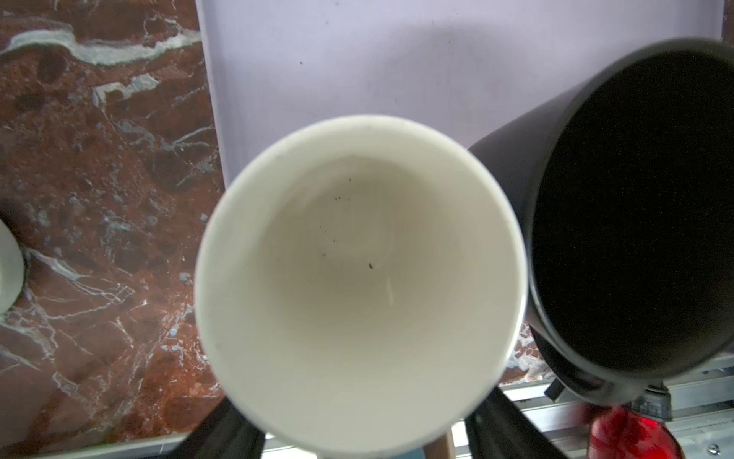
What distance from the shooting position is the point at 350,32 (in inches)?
5.91

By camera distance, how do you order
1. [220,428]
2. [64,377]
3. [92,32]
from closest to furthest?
[220,428] < [92,32] < [64,377]

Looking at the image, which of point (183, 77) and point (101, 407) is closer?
point (183, 77)

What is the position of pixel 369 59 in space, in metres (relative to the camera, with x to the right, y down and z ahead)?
(0.002, -0.094, 0.153)

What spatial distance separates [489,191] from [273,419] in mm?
77

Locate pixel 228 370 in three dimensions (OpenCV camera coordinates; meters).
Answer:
(-0.034, 0.033, 0.063)

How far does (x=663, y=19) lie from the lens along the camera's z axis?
0.547ft

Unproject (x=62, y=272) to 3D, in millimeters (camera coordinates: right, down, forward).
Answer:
(-185, 25, 157)

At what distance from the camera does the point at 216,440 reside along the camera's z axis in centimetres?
6.1

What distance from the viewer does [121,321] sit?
0.164 metres

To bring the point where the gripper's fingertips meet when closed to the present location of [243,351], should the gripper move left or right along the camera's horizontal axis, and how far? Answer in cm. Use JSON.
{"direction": "left", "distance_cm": 3.2}

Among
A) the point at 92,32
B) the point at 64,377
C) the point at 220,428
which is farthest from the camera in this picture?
the point at 64,377

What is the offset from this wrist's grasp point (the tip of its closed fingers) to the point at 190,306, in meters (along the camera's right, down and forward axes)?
(-0.113, -0.004, 0.073)

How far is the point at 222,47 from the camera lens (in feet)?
0.469

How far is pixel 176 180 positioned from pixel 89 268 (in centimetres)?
7.5

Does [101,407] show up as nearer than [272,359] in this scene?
No

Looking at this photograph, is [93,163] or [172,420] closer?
[93,163]

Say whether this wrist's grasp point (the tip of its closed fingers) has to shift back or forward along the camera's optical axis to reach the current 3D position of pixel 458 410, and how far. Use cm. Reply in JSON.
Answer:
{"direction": "back", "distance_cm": 2.4}

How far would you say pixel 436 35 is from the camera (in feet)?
0.509

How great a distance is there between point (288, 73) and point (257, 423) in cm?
15.6

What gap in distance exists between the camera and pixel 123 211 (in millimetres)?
155

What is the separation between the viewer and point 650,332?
0.294 feet

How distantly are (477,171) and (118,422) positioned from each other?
0.261 m

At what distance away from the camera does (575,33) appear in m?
0.163

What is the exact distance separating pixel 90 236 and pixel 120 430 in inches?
4.90

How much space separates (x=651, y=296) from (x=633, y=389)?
0.033 meters

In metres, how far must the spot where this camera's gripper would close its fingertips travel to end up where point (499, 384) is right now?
0.156
